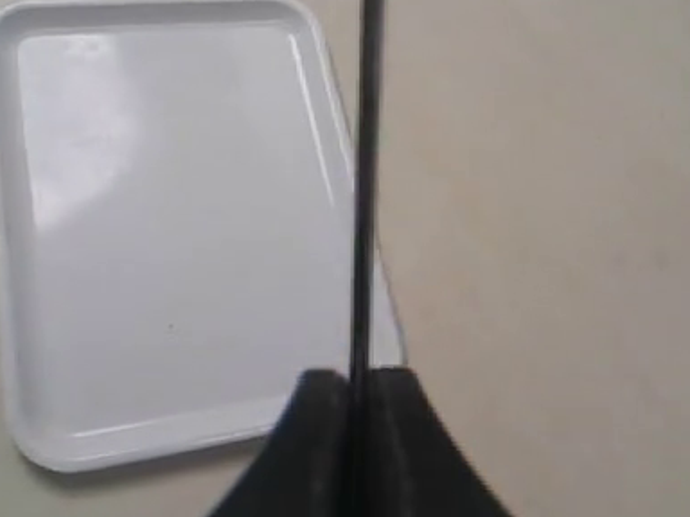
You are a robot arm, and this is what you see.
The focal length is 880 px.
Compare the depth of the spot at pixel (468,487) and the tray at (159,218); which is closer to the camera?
spot at pixel (468,487)
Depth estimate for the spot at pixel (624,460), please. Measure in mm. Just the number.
492
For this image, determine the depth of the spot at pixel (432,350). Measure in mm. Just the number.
492
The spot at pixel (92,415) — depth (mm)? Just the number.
439
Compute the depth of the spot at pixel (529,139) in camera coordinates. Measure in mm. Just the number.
562
